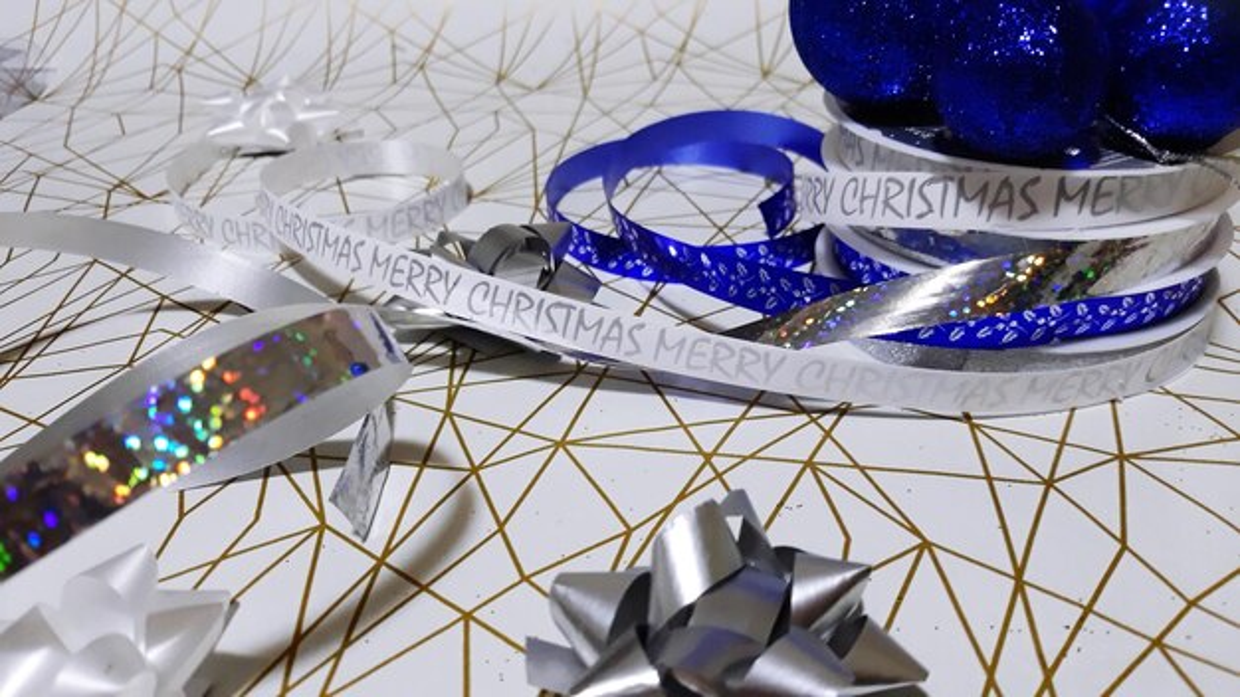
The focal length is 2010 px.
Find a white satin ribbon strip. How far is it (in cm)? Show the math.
Location: (710, 351)
Edges: (274, 232), (1185, 367)
Size in the image = sqrt((1185 - 274)**2 + (367 - 232)**2) = 921 px
Actual size ~ 17.6 cm
Distance from the camera = focal length * actual size / size in the image = 2010 * 17.6 / 921 = 38.4 cm
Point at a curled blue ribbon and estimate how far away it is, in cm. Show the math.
Location: (785, 248)
Edges: (553, 171), (1183, 307)
Size in the image = sqrt((1183 - 553)**2 + (307 - 171)**2) = 645 px
Actual size ~ 14.0 cm
Distance from the camera = focal length * actual size / size in the image = 2010 * 14.0 / 645 = 43.6 cm
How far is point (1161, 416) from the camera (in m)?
0.38
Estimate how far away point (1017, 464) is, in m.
0.37
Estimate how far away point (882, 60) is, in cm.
38.9
